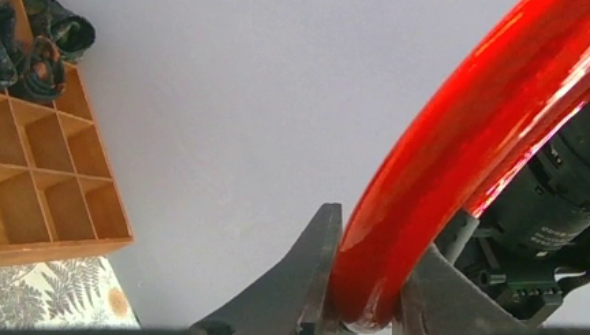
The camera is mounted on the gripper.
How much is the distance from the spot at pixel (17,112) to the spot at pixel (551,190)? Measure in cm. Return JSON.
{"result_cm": 62.8}

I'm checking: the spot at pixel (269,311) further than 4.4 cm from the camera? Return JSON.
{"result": true}

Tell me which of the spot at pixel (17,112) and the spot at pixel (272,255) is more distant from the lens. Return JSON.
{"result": "spot at pixel (272,255)"}

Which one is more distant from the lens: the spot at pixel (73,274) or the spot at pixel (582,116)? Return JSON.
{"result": "spot at pixel (73,274)"}

